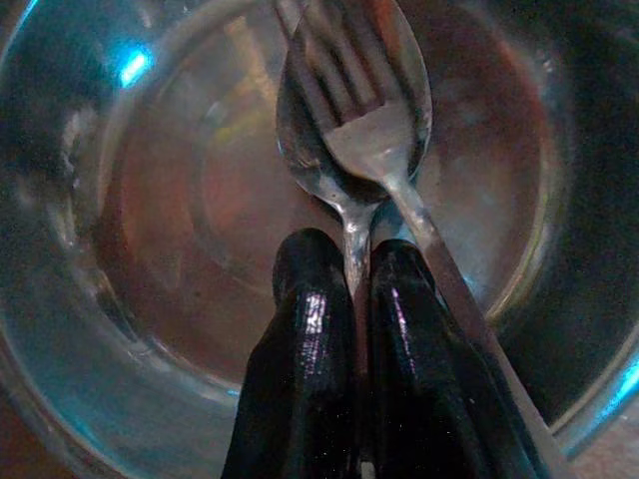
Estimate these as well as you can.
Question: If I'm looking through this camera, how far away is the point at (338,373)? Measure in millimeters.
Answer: The point at (338,373) is at a depth of 61 millimeters.

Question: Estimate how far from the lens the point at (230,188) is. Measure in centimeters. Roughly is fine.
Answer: In camera coordinates, the point at (230,188) has a depth of 13 centimeters.

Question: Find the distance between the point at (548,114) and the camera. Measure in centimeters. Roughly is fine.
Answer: From the lens, the point at (548,114) is about 11 centimeters away.

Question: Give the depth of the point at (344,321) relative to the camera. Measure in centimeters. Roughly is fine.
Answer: The estimated depth of the point at (344,321) from the camera is 7 centimeters.

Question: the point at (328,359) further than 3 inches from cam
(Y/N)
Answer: N.

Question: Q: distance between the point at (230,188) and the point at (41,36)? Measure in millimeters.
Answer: The segment joining the point at (230,188) and the point at (41,36) has a length of 72 millimeters.

